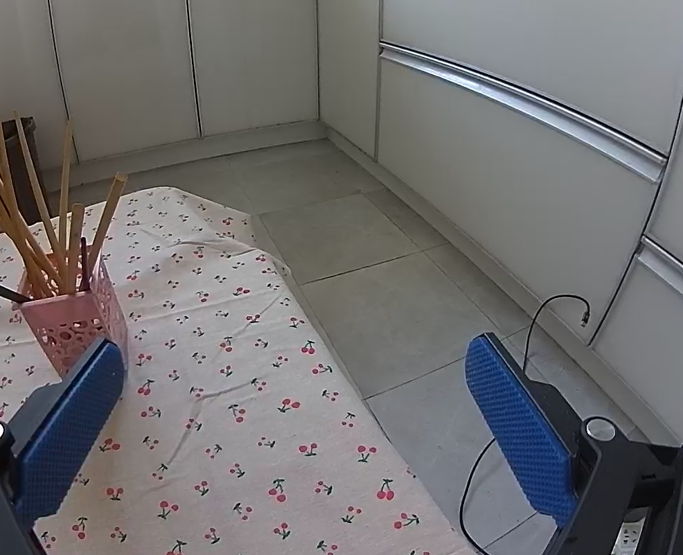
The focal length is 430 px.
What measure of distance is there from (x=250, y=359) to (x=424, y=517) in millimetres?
203

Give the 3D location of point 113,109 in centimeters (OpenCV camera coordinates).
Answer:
(-66.5, -48.1, 105.2)

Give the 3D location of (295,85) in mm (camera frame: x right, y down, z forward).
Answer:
(-140, -611, 1265)

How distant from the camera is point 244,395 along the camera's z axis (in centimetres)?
34.3

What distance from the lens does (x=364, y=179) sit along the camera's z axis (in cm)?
122.4

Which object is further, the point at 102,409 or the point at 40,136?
the point at 40,136

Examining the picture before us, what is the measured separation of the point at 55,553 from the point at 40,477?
10.24 inches

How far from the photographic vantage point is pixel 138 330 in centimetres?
39.2

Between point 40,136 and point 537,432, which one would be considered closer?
point 537,432

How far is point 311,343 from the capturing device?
0.39 metres

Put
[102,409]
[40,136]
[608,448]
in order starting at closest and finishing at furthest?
[608,448] < [102,409] < [40,136]

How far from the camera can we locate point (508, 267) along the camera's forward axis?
0.76 m

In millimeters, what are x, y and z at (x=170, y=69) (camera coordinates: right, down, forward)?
(-489, -597, 1061)

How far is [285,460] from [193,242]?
0.30 meters

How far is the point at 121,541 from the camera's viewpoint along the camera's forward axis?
22.9 cm

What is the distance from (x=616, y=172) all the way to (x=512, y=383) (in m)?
0.54

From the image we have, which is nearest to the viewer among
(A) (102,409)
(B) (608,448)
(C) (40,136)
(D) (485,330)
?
(B) (608,448)

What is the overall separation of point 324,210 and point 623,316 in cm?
76.1

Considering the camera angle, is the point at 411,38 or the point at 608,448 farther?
the point at 411,38

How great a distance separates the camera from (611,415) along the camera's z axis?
59.8 cm

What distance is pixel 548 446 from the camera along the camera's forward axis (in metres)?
0.07

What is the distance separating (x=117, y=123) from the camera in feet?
3.56

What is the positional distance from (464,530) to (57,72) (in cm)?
138.3
